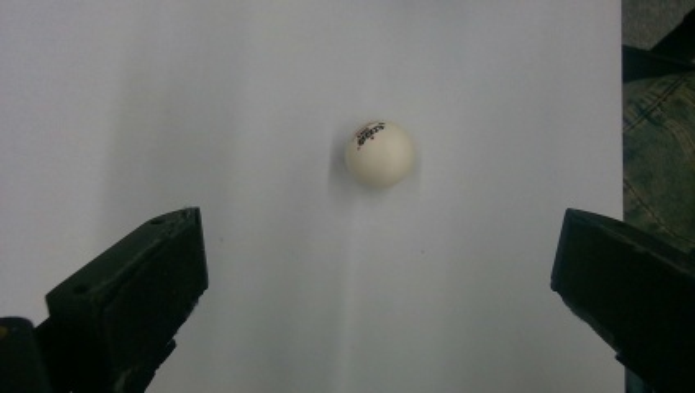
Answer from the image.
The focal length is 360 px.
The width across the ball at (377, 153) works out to 1.5 in.
